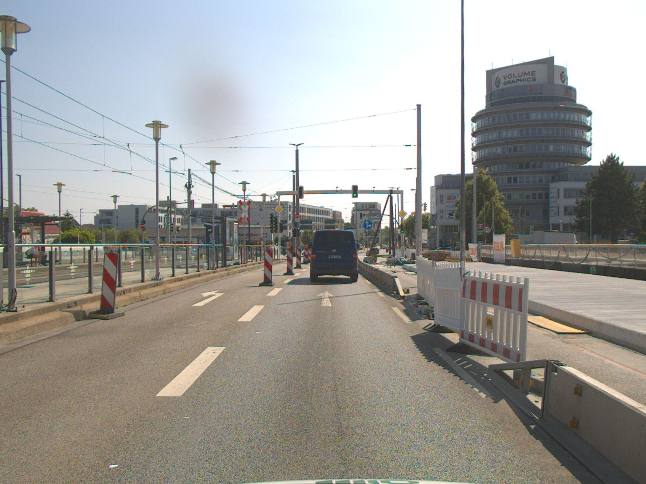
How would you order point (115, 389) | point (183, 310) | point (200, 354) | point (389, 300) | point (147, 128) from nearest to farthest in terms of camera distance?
point (115, 389), point (200, 354), point (183, 310), point (389, 300), point (147, 128)

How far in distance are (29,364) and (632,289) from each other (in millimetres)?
14776

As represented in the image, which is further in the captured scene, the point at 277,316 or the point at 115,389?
the point at 277,316

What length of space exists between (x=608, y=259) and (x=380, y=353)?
19126mm

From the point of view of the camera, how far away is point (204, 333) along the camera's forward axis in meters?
10.7

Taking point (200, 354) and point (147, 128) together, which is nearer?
point (200, 354)

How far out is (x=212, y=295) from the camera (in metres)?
18.2

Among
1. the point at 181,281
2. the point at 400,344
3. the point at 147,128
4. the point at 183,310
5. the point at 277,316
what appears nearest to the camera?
the point at 400,344

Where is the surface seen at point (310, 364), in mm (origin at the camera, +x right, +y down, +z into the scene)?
(-152, 1436, 8015)

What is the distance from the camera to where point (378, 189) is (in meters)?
56.3

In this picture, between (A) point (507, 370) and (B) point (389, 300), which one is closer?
(A) point (507, 370)

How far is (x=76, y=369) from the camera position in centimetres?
778

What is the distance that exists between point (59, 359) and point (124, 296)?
709 centimetres

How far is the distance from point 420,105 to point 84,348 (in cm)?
3469

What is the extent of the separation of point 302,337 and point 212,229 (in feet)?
68.2

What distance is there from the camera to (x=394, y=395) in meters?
6.44

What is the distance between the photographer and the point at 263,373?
7.54 m

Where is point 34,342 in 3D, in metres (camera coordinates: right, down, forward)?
(-4.22, 1.41, 9.63)

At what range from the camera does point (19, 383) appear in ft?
22.9

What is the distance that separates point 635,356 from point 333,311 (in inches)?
256

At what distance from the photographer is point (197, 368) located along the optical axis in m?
7.83

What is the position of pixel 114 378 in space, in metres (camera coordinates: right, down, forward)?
(-2.29, 1.43, 7.21)

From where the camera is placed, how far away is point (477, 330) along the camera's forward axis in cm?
872
